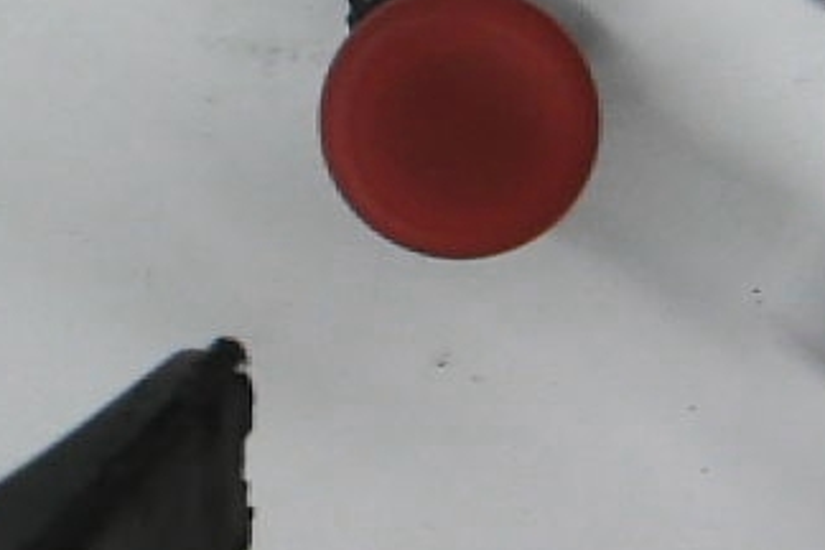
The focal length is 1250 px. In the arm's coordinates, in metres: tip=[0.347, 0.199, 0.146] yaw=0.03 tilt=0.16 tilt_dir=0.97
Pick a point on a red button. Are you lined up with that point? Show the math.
Red button: at (462, 105)
Where the gripper would land: (500, 154)
Offset right in the picture ≈ -0.010 m
Offset up in the picture ≈ 0.025 m
Picture right, in the arm's axes = (cos(yaw), sin(yaw)) = (cos(0.03), sin(0.03)) = (1.000, 0.030)
Picture up, in the arm's axes = (-sin(yaw), cos(yaw)) = (-0.030, 1.000)
Move = offset right · picture right + offset up · picture up = -0.010 · (1.000, 0.030) + 0.025 · (-0.030, 1.000) = (-0.011, 0.025) m
New position = tip + move = (0.347, 0.199) + (-0.011, 0.025) = (0.336, 0.224) m
Distance to move = √((-0.011)² + 0.025²) = 0.027 m
Lined up (within 0.02 m)? 0.027 ≥ 0.02, so no
